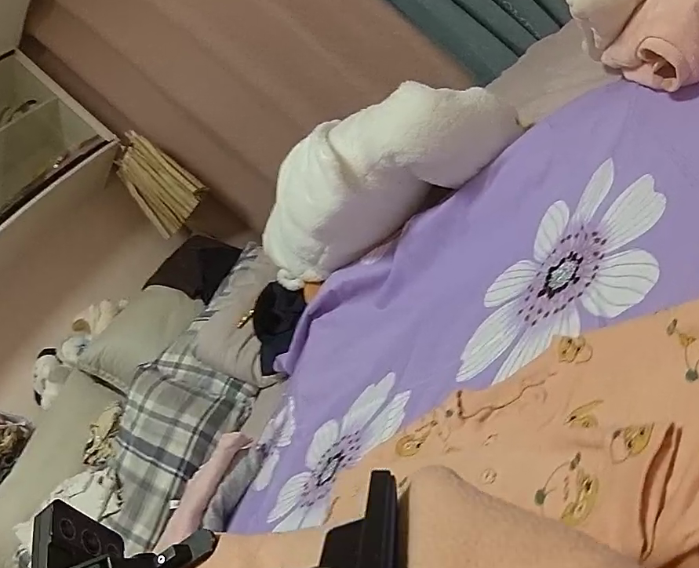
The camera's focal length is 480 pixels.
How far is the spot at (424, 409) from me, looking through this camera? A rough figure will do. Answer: Maybe 45 centimetres.
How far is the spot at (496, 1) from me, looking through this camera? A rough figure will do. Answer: Maybe 110 centimetres.
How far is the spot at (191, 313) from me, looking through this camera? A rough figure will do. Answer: Maybe 152 centimetres.
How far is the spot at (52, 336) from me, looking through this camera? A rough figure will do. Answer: Maybe 154 centimetres.
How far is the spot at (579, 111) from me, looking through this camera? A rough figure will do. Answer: Maybe 51 centimetres.
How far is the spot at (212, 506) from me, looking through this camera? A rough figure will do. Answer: Maybe 69 centimetres.
